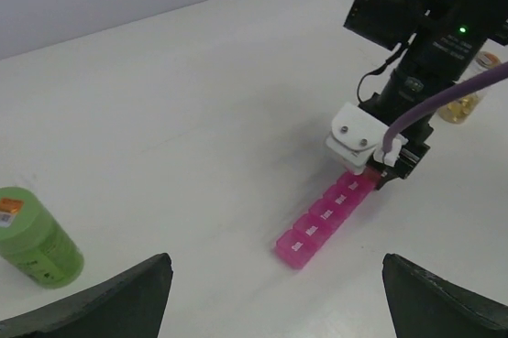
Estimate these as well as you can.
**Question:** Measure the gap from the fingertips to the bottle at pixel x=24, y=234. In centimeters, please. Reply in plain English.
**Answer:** 22.8 cm away.

